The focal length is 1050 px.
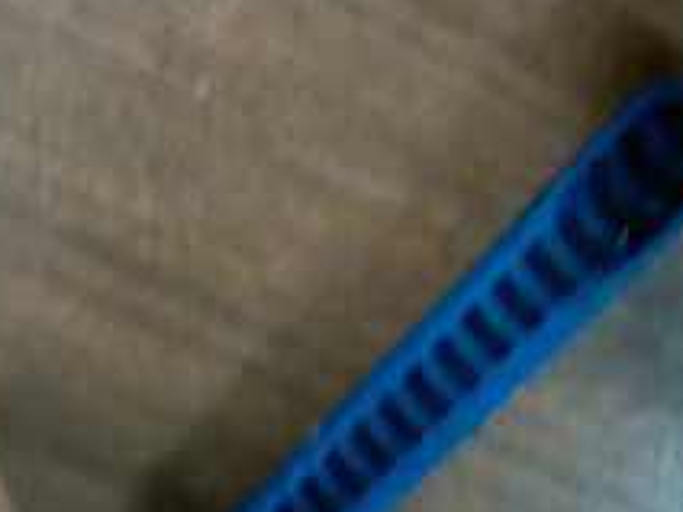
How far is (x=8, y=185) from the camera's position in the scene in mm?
107

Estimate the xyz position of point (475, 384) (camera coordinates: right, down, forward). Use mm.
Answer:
(13, 12, 99)

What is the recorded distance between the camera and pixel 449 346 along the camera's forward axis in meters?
0.101

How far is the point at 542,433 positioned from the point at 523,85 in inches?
1.58

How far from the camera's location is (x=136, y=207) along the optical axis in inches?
4.21

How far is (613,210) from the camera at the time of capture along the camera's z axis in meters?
0.090

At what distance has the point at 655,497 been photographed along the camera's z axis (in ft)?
0.386

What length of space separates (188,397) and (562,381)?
4.1 centimetres

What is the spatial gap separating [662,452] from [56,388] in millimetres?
67

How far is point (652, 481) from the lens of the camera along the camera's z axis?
11.7 centimetres

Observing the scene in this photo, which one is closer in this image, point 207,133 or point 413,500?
point 207,133

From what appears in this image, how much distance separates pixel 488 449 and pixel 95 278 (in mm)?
46

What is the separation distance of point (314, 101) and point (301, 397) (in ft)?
0.114

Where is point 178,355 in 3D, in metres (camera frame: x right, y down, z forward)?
(-0.017, 0.010, 0.116)

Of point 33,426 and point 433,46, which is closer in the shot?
point 433,46

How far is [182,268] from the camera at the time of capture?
110mm

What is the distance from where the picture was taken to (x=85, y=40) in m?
0.098

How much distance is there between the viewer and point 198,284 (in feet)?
0.363

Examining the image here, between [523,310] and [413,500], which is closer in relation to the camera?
[523,310]

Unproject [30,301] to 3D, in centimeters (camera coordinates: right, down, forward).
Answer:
(-3.3, 0.5, 11.4)

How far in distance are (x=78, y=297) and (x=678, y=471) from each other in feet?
0.220
